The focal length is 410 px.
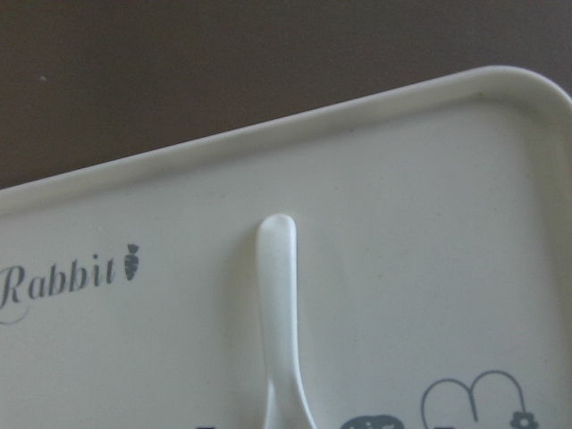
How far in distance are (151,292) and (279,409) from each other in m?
0.079

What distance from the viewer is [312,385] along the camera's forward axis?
185 millimetres

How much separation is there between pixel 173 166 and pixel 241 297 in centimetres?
6.7

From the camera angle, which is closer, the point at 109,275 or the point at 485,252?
the point at 485,252

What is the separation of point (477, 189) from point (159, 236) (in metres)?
0.141

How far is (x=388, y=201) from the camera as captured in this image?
0.177 meters

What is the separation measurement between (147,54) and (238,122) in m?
0.053

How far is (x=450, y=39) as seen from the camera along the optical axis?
17.1 cm

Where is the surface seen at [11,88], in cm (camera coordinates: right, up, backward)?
(-13.3, 6.0, -19.9)

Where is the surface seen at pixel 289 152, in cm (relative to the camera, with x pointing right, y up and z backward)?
(0.1, 2.7, -18.2)

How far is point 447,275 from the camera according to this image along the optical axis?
6.90 inches

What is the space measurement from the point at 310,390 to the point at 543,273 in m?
0.111

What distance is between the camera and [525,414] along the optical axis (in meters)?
0.173

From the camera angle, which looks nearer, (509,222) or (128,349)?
(509,222)

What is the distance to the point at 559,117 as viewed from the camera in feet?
0.542

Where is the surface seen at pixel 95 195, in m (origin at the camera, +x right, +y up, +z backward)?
(-0.090, 0.008, -0.193)

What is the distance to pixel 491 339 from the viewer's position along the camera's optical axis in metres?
0.174

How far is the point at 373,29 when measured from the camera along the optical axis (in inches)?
6.90

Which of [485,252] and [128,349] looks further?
[128,349]

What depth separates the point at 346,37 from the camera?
177 mm

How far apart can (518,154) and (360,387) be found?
0.392 ft
